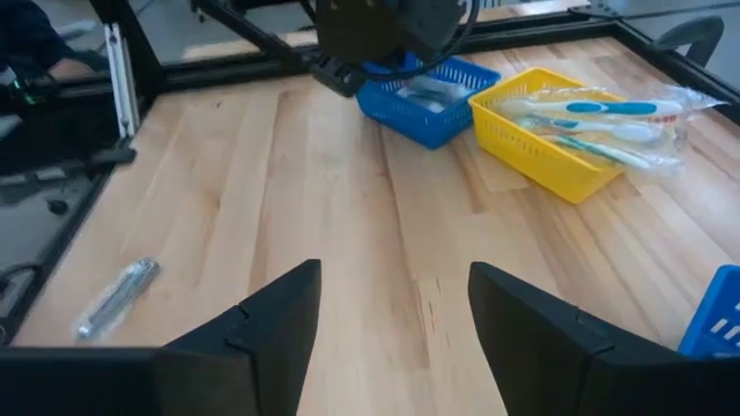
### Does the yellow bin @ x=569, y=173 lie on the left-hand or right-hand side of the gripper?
Right.

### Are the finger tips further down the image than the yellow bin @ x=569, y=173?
Yes.

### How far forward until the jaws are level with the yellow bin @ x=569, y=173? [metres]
~0.224 metres.

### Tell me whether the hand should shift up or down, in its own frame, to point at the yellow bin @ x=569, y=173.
Down.

